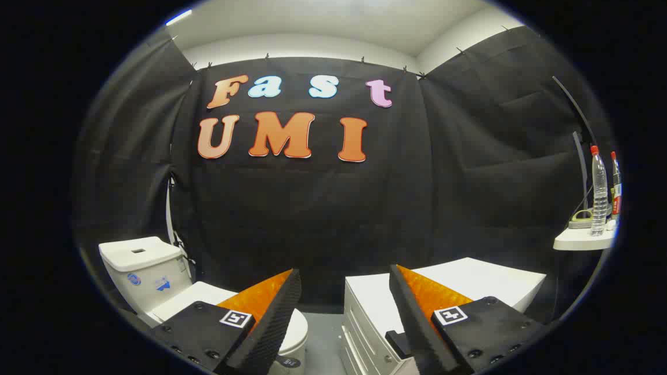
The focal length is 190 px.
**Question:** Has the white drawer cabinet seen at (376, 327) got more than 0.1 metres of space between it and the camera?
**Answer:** Yep.

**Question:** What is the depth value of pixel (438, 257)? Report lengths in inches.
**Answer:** Depth: 42 inches.

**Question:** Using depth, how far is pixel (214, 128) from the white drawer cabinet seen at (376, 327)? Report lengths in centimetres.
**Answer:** They're about 142 centimetres apart.

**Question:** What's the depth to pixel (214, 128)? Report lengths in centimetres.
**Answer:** Looks like 106 centimetres.

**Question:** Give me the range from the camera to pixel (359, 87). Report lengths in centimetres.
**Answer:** Looks like 117 centimetres.

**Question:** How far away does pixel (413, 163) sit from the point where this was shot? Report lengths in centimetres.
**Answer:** 114 centimetres or so.

